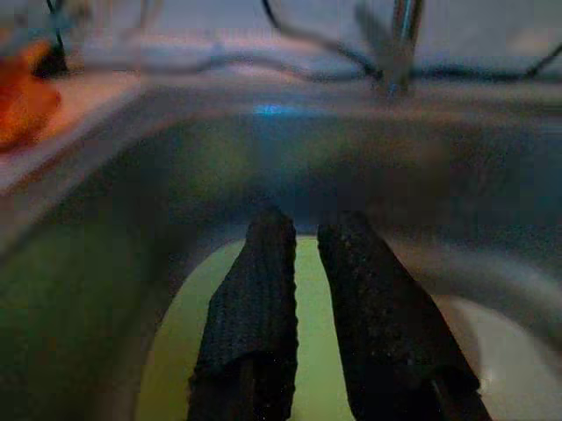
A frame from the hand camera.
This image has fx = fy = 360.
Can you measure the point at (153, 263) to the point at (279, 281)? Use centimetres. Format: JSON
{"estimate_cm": 28.8}
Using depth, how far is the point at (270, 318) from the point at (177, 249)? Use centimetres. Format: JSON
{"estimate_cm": 31.7}
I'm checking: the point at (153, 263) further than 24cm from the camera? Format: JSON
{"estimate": true}
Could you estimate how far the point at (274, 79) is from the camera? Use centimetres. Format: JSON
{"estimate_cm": 39.0}
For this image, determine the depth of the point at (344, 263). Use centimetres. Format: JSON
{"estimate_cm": 7.5}
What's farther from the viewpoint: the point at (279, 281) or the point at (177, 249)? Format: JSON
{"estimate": "point at (177, 249)"}
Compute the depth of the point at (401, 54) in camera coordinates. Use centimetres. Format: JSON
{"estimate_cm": 33.1}
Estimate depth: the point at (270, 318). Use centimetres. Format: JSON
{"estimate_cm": 6.1}
